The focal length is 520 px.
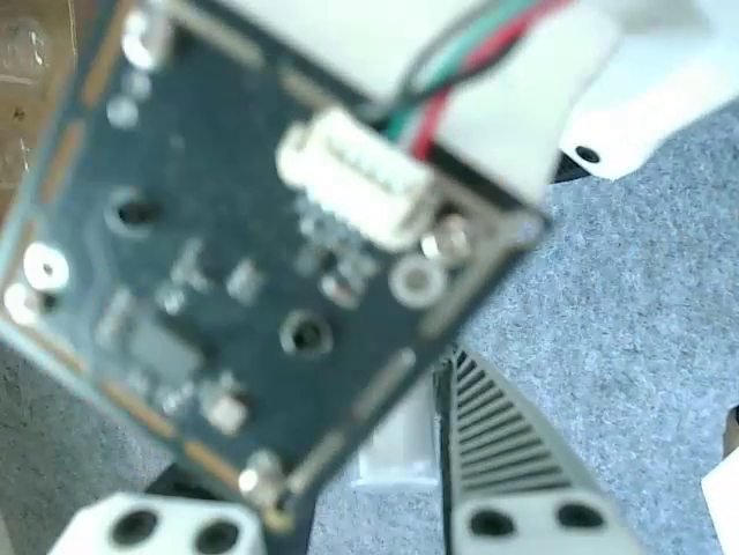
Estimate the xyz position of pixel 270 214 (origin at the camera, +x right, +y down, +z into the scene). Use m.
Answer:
(-0.010, -0.006, 0.052)

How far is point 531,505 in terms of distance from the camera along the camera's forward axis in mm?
75

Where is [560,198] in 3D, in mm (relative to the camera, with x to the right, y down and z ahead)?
(77, -32, 208)

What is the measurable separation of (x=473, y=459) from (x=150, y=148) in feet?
0.23

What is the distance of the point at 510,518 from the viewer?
74mm

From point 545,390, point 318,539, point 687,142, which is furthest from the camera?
point 318,539

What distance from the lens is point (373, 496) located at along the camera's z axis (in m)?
0.28

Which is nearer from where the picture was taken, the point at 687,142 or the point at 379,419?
the point at 379,419

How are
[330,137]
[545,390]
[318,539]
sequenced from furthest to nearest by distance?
[318,539] > [545,390] > [330,137]

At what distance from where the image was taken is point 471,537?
0.238 ft

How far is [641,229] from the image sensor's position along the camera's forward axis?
0.659ft

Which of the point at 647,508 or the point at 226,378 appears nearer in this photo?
the point at 226,378

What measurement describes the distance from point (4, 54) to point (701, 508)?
408 mm

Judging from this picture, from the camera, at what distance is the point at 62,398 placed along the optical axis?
0.36 m

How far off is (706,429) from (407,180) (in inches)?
8.67

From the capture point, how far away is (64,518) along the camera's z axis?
39.9 cm

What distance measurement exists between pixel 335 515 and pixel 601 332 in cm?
18.0

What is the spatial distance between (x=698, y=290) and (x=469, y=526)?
0.17m

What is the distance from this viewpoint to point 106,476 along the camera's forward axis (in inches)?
14.35

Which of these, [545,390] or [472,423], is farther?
[545,390]

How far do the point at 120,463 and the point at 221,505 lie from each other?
1.073 ft

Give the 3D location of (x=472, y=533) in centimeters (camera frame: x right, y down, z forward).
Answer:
(1.5, 3.6, 7.4)

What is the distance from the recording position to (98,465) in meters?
0.36
